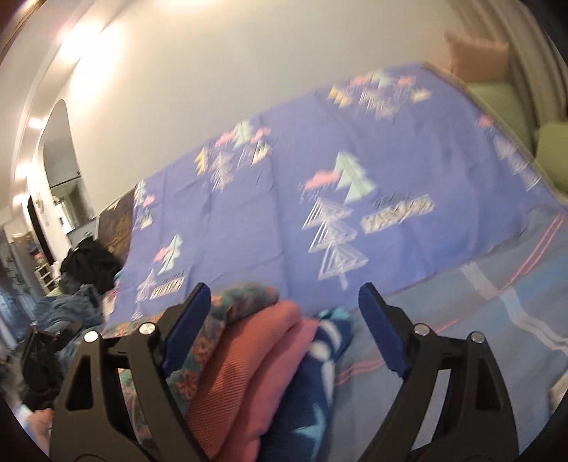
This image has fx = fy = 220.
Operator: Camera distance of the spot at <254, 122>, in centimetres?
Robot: 78.8 centimetres.
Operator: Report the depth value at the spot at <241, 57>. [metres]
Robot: 0.742 metres.
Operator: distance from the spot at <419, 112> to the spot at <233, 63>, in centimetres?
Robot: 78.0 centimetres.
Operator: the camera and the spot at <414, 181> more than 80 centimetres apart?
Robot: Nope.
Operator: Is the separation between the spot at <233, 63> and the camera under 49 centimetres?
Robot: Nope.
